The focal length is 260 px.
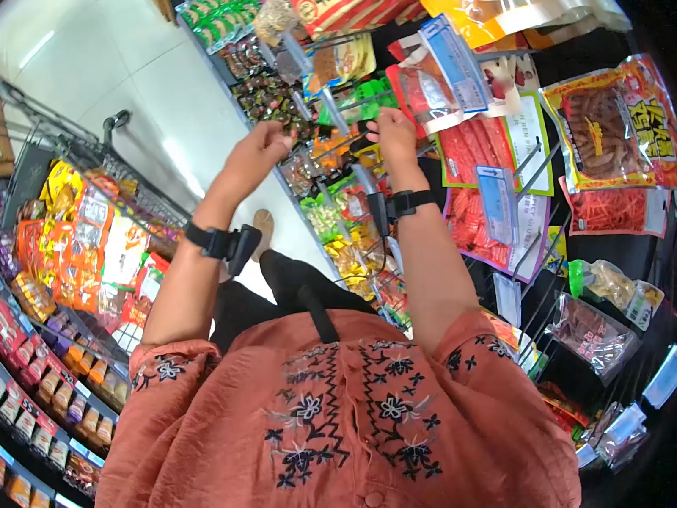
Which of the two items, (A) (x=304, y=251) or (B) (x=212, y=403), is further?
(A) (x=304, y=251)

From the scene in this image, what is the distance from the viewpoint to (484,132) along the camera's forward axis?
1.195ft

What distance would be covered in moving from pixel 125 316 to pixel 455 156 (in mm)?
918

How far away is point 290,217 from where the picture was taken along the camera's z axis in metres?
1.169

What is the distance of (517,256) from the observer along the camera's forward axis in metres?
0.368

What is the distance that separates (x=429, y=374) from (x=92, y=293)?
2.677 ft

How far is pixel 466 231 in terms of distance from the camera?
0.472 metres

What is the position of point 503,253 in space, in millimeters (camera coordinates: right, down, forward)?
(297, -1, 400)

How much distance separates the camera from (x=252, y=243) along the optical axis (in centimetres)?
33.7

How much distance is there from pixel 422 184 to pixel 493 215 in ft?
0.471

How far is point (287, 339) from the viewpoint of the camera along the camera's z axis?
0.362 m

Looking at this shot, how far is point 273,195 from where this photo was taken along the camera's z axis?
1.150m

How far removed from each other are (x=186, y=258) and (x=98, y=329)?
0.576 metres

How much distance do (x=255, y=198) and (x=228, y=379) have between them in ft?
3.370

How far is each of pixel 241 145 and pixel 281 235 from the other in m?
0.902

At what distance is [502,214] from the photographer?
0.219 meters

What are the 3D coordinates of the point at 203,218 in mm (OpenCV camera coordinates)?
(-159, -42, 278)

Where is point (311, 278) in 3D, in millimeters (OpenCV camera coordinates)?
(-80, 74, 774)

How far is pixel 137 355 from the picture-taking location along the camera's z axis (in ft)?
0.708
